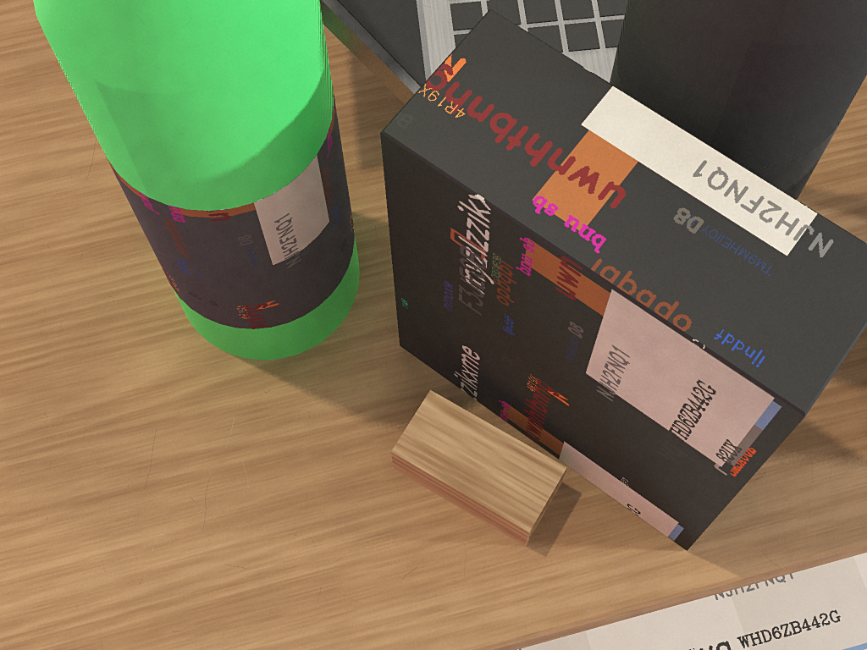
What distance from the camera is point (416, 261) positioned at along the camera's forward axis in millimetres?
489

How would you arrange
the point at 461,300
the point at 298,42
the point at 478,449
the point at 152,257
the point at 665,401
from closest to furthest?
the point at 298,42, the point at 665,401, the point at 461,300, the point at 478,449, the point at 152,257

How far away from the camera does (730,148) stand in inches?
17.46

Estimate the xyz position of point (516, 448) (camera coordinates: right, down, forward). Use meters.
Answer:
(0.036, 0.054, 0.549)

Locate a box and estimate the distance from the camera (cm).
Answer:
[610, 278], 39.3 cm

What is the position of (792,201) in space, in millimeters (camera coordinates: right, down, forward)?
(114, -39, 402)

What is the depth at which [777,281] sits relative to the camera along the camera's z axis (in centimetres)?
39.2

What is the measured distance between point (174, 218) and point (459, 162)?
11.7 centimetres

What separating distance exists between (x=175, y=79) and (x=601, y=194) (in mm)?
137

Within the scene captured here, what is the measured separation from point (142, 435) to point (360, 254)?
13.4cm

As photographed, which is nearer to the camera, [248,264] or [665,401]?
[665,401]

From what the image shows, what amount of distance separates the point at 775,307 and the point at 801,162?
0.097 metres

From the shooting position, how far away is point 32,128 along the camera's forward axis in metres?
0.642

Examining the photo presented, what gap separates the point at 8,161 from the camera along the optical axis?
0.635 meters

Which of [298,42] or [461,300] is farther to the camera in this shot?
[461,300]

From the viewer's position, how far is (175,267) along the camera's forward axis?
1.689ft

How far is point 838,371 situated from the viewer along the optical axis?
0.591m

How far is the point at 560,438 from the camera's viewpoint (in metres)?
0.549
